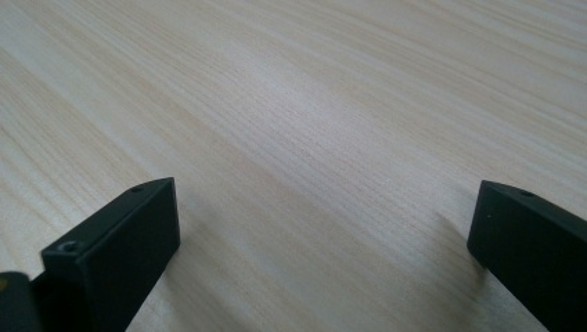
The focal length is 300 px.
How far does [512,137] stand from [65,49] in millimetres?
194

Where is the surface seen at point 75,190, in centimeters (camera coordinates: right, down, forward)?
(-7.7, 0.9, 10.5)

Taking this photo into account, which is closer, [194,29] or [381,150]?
[381,150]

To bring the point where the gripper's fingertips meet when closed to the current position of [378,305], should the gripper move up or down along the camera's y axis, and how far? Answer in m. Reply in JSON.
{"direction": "down", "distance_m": 0.034}

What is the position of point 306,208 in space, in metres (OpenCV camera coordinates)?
(0.005, 0.014, 0.102)

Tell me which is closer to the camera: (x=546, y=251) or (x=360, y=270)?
(x=546, y=251)

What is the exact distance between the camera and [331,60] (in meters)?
0.13

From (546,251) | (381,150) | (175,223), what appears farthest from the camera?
(381,150)

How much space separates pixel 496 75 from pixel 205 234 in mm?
135

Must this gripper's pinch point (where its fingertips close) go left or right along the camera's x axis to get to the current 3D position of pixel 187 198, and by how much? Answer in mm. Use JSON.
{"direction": "left", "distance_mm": 45}

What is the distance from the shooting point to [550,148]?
112 mm

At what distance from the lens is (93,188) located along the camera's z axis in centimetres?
10.5

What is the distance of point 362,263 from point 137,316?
6.8 centimetres

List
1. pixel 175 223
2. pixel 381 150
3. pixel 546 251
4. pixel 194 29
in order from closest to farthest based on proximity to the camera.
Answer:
pixel 546 251 < pixel 175 223 < pixel 381 150 < pixel 194 29

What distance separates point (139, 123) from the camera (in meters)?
0.12

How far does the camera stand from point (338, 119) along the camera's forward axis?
0.388ft

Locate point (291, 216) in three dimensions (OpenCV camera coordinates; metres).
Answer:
(-0.001, 0.017, 0.101)

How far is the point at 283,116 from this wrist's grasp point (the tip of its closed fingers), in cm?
3.0

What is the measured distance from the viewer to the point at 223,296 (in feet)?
0.29

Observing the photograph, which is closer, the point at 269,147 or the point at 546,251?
the point at 546,251

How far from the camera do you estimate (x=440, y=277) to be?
92mm

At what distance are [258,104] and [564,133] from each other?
4.69 inches

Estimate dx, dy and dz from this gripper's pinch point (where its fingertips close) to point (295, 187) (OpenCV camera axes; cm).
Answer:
(-0.8, 0.1, -0.7)

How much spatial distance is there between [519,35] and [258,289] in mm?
160

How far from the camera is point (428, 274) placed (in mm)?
92

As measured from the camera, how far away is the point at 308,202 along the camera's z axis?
0.338ft

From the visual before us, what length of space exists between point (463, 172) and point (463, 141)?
13mm
